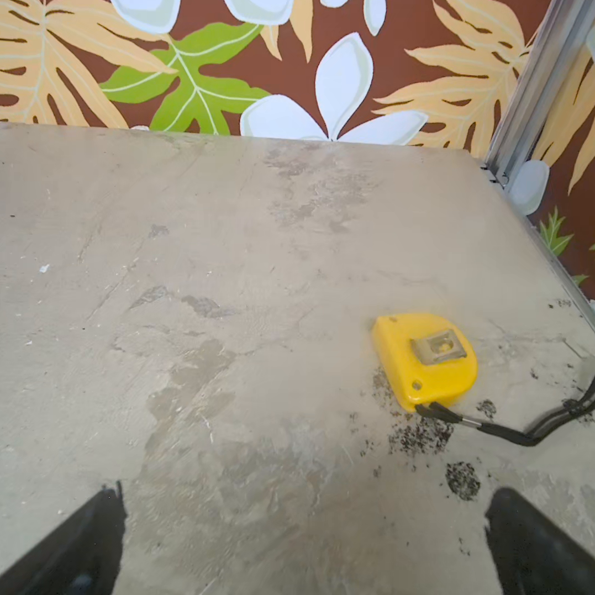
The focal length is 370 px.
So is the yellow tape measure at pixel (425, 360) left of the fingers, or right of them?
right

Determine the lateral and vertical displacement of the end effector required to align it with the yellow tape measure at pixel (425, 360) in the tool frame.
71mm to the right and 41mm down

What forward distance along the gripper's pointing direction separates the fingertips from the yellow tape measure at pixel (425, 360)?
~120mm

